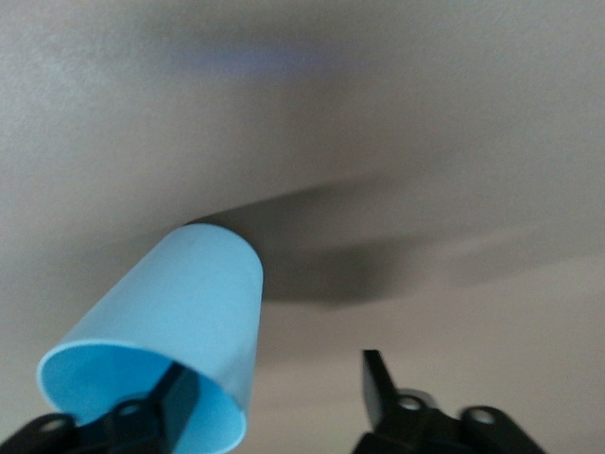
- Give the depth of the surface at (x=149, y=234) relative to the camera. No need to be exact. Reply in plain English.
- The depth of the surface at (x=149, y=234) is 8 inches.
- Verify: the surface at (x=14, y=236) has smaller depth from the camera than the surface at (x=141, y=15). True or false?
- False.
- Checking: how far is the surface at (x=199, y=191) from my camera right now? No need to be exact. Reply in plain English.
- From where the picture was taken, the surface at (x=199, y=191) is about 7 inches away.
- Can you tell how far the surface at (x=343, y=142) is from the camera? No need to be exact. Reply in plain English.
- From the viewpoint of this photo, the surface at (x=343, y=142) is 6 inches away.
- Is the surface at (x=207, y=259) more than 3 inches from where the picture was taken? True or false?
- True.
